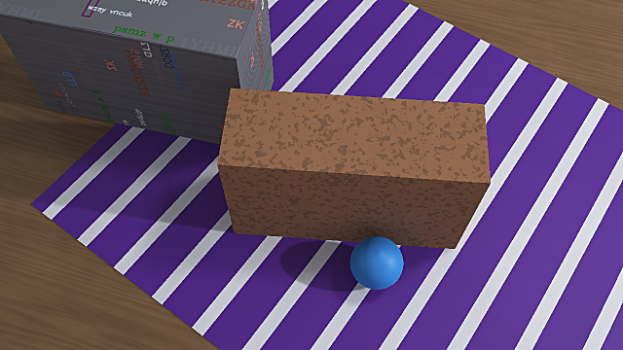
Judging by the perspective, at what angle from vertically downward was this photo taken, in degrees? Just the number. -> 30
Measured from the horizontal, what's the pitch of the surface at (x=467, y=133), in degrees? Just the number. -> 0
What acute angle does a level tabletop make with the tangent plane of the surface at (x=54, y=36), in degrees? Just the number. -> 90
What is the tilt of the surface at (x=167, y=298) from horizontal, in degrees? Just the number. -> 0
